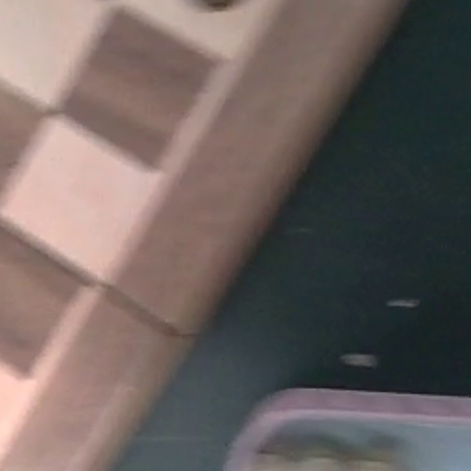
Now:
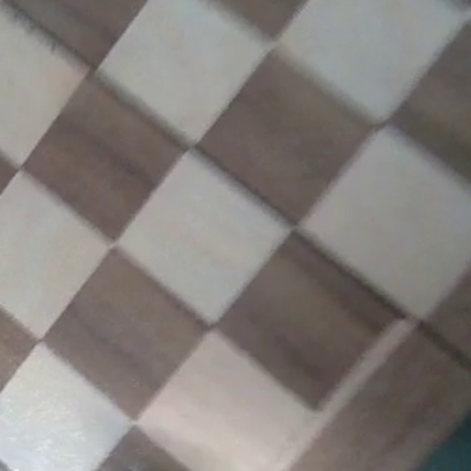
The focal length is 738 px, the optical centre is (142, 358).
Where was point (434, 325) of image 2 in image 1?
[118, 288]
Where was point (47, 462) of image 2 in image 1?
out of view
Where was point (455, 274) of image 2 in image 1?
[128, 239]
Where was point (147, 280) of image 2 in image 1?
out of view
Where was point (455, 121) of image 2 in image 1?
[111, 100]
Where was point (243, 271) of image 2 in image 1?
out of view
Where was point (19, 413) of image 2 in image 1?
out of view
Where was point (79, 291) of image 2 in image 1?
out of view
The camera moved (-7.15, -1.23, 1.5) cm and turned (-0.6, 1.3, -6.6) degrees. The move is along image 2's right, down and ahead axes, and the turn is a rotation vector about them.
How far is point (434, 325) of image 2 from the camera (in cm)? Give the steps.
In image 1: (118, 288)
Lens distortion: small
With the camera's turn undone = (118, 288) rotated by (0.6, -1.3, 6.6) degrees = (110, 277)
Shift in x = 110 − 434 = -324 px
Pixels from centre = 110 − 142 = -32 px
Depth = (focal length × move right − pixels from centre × move ahead) ÷ shift = (738 × (-7.15) − (-32) × 1.5) ÷ (-324) = (-5276.7 − (-48)) ÷ (-324) = -5228.7 ÷ (-324) = 16.1 cm
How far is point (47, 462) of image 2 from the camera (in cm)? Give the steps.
In image 1: out of view, so can't triangulate
Depth ≈ 18.0 cm
